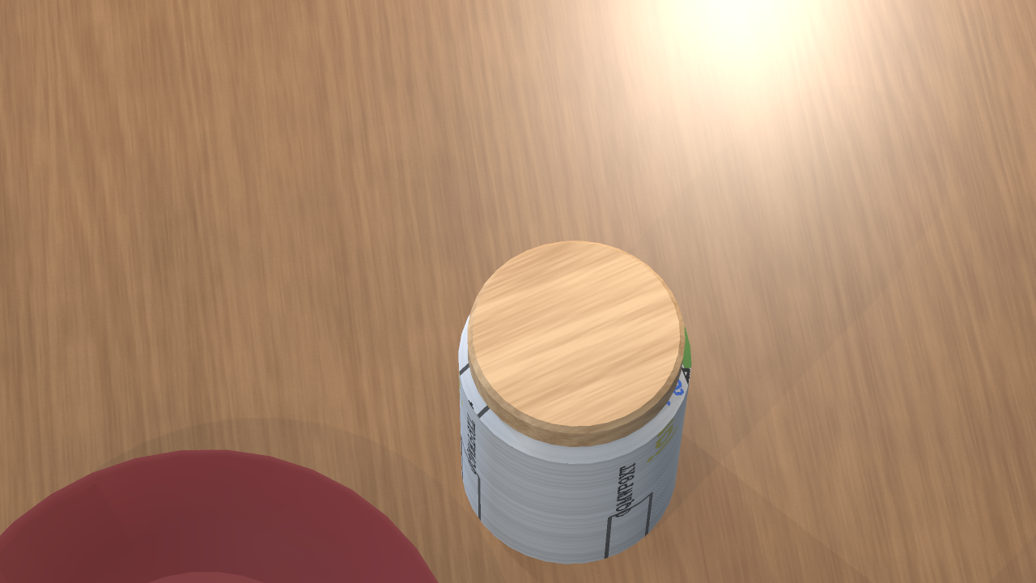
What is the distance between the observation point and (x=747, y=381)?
110.3 cm

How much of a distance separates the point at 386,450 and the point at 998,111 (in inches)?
12.11

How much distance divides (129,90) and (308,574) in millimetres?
245

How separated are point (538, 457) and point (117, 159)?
0.276 meters

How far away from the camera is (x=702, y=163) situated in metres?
1.152

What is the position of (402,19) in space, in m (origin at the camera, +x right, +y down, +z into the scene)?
(-0.051, -0.120, 1.187)

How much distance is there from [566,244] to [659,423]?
75 mm

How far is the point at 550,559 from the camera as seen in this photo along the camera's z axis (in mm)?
1055

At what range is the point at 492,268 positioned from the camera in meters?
1.127

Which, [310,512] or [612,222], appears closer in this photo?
[310,512]

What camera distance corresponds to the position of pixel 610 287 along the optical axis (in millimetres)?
988

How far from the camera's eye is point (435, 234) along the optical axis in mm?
1135

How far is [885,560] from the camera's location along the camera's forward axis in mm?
1065

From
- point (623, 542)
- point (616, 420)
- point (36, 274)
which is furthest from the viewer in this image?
point (36, 274)

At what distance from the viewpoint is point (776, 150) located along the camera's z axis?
1156mm

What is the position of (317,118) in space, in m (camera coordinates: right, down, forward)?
(-0.086, -0.075, 1.162)

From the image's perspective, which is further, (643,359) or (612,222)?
(612,222)
